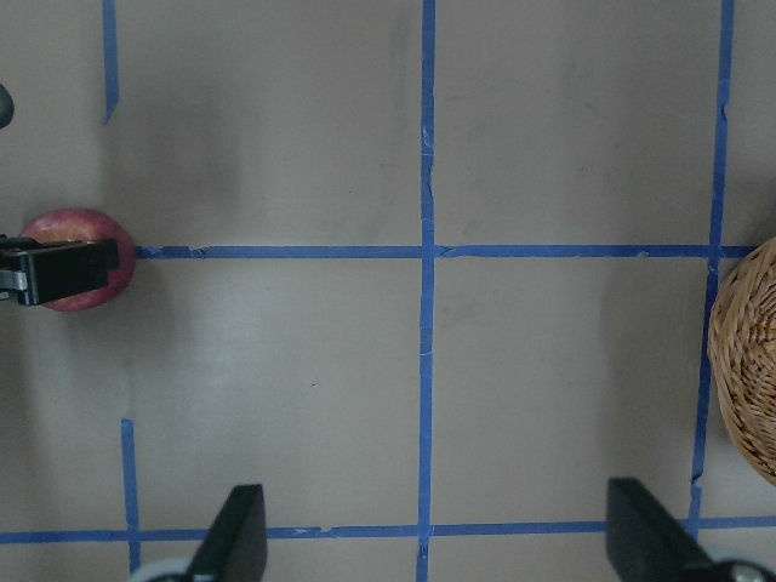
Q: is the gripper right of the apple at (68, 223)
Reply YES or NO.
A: YES.
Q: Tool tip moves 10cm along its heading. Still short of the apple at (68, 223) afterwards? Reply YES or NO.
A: YES.
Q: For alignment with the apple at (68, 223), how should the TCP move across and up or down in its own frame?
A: Left by 24.2cm, up by 7.8cm.
